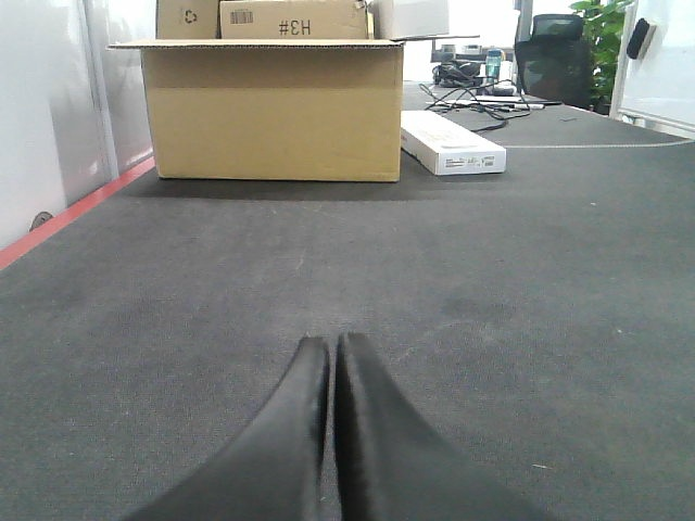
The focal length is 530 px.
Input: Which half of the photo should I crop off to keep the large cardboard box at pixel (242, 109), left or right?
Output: Right.
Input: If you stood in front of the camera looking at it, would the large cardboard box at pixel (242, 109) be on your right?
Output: Yes.
